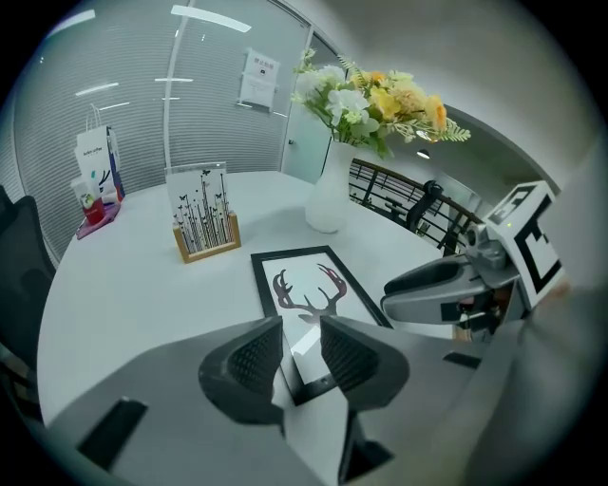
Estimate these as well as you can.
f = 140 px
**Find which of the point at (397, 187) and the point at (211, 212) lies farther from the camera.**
Farther: the point at (397, 187)

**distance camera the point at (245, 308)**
It's 165 millimeters away.

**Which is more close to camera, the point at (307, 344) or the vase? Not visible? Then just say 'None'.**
Going with the point at (307, 344).

